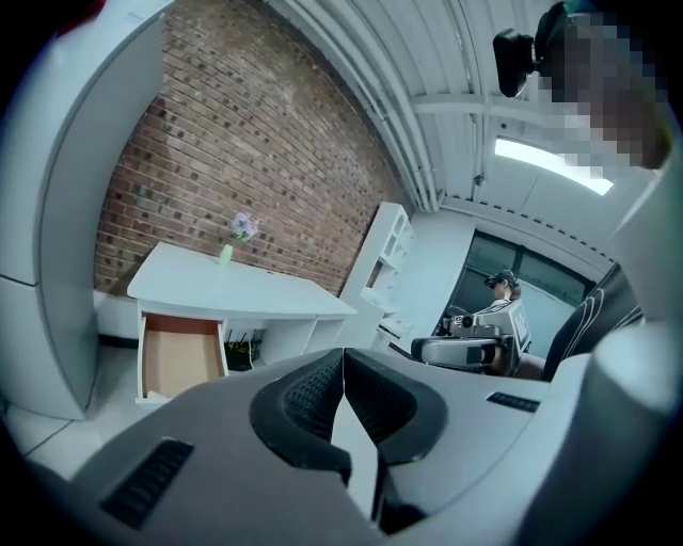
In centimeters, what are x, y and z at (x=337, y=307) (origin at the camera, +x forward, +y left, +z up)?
(115.9, 3.8, -26.9)

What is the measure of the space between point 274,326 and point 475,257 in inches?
133.12

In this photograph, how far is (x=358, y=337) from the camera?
176.9cm

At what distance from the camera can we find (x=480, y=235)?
2.518 metres

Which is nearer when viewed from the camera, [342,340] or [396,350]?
[342,340]

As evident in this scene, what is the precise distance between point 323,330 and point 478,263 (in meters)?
2.999

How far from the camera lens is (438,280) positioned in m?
2.551

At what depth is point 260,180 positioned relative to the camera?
3.141 ft

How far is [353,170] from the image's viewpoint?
1.522 metres

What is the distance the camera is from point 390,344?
2706mm

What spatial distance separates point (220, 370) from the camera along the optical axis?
467mm

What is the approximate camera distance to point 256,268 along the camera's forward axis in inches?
45.69

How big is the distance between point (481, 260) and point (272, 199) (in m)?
3.413

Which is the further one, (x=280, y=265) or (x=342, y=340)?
(x=342, y=340)

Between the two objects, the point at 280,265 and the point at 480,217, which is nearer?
the point at 280,265

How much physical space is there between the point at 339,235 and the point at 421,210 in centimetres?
209.5

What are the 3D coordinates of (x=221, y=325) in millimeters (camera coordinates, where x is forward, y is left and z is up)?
(563, 509, -230)
